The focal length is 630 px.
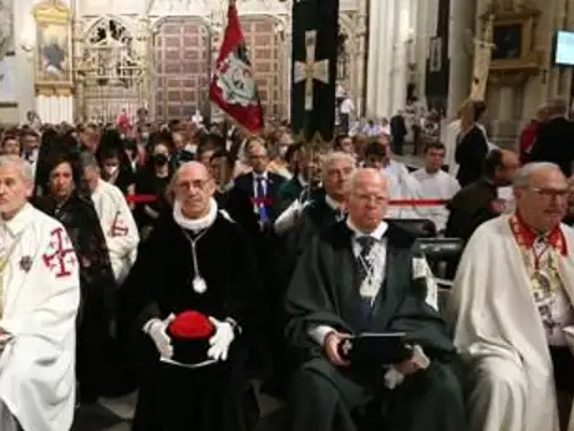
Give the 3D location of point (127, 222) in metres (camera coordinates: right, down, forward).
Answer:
(-1.17, 0.05, 4.44)

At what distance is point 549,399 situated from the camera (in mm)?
2933

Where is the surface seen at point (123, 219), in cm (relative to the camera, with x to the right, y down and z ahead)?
(-119, 3, 442)

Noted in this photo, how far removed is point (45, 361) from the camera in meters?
3.01

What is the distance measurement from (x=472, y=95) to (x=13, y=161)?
878 cm

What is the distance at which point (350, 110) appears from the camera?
20671mm

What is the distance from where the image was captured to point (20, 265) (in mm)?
3102

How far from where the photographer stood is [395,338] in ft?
8.88

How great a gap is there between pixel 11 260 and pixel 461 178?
5.86m

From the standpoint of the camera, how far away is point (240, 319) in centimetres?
306

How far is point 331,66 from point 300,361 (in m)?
3.92

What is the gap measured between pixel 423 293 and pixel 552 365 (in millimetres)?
615

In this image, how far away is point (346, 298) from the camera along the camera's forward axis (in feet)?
9.99

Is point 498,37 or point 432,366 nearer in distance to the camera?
point 432,366

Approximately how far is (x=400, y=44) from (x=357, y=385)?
18797mm

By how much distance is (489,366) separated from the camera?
285 cm

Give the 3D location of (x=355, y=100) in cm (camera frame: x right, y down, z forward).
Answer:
(233, -413, 2286)

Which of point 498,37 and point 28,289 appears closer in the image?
point 28,289

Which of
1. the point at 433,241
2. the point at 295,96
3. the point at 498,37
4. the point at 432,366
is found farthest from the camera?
the point at 498,37

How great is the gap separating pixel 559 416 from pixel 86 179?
3172 millimetres

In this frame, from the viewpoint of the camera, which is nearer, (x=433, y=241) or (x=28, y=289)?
(x=28, y=289)

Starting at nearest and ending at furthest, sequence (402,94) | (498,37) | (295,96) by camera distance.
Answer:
1. (295,96)
2. (498,37)
3. (402,94)

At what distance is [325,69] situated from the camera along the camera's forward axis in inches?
247
